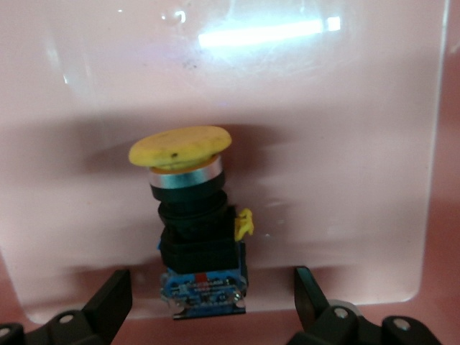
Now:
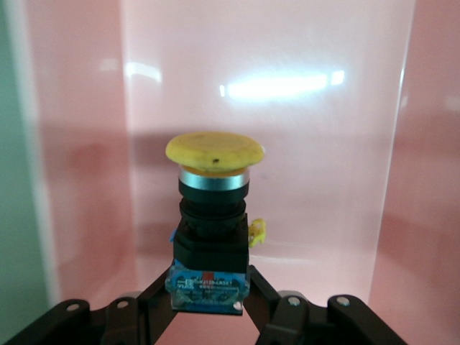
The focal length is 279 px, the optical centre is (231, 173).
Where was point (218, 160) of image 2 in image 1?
moved
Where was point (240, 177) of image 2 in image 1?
moved
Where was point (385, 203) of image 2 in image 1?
[442, 101]
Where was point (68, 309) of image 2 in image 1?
on the gripper
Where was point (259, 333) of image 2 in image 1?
on the gripper
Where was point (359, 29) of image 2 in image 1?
out of view
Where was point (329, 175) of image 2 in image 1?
[325, 58]
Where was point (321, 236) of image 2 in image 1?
[322, 183]
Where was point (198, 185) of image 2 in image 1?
moved
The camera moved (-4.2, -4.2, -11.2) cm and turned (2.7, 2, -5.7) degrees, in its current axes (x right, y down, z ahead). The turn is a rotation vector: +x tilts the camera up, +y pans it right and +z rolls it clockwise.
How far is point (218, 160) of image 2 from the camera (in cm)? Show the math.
In image 1: it moved, so can't triangulate
Depth ≈ 10.5 cm
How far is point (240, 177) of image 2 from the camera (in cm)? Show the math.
In image 1: it moved, so can't triangulate
Depth ≈ 11.3 cm
